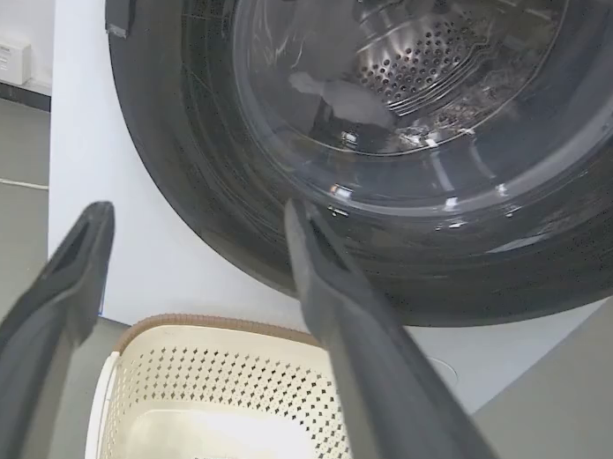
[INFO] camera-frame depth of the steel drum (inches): 15.8
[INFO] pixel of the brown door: brown door not found
